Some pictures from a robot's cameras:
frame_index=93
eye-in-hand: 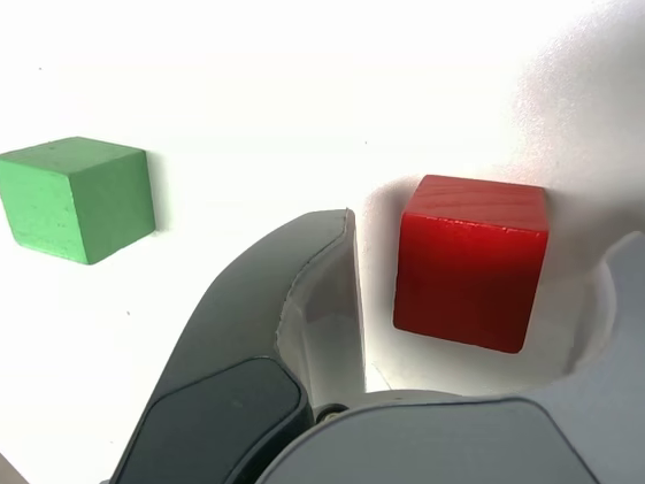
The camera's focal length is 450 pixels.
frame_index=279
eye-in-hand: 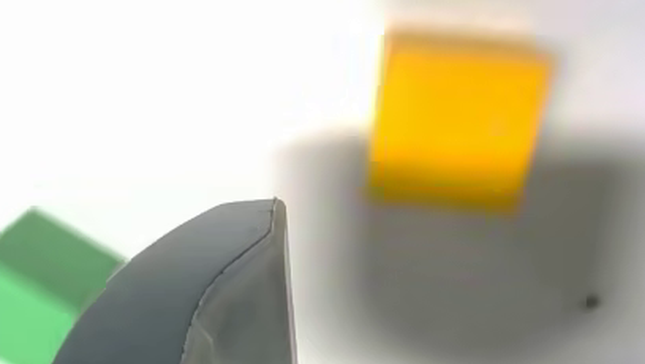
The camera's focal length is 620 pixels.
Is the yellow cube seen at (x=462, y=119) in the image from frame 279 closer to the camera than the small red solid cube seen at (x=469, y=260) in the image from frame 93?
Nope.

